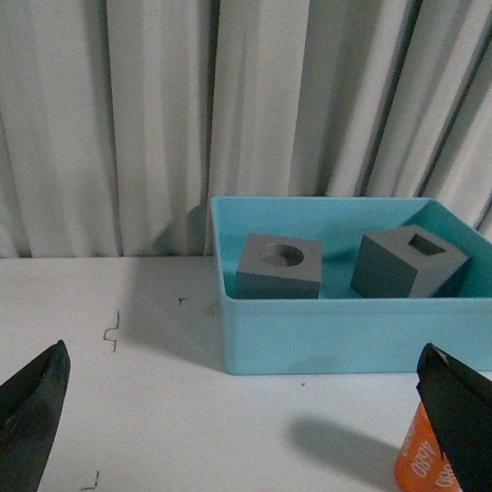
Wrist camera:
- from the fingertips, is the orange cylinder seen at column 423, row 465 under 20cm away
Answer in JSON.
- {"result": false}
